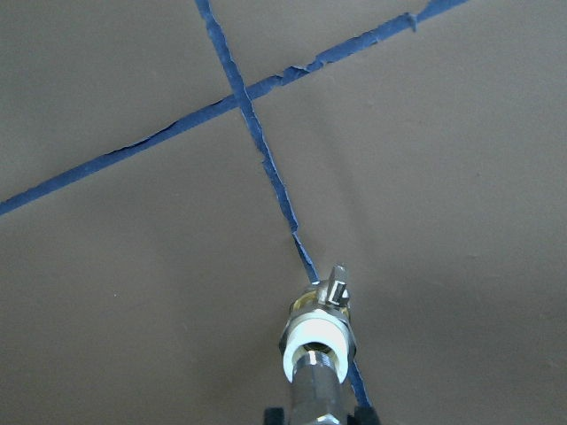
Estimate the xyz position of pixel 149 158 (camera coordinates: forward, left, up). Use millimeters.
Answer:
(313, 103, 40)

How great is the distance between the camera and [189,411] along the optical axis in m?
0.329

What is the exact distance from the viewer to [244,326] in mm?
314

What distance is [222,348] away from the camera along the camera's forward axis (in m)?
0.319

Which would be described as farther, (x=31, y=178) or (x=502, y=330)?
(x=31, y=178)

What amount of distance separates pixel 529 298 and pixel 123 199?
304mm

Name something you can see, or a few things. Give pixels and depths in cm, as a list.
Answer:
- PPR valve (319, 332): 21.0 cm

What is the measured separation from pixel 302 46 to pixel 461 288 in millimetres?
203

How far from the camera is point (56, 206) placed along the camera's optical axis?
1.079ft

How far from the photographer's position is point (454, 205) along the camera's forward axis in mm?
282

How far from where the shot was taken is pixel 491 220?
28.0cm

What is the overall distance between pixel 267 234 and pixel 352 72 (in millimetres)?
130

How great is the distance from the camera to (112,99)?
1.025 ft

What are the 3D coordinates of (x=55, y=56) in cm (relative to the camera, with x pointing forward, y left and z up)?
(31.6, 17.8, 12.0)

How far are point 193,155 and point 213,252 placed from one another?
75 millimetres

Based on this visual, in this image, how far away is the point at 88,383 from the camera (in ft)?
1.119

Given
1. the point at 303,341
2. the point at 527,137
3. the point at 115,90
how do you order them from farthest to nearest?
the point at 115,90, the point at 527,137, the point at 303,341

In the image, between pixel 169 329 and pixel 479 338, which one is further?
pixel 169 329
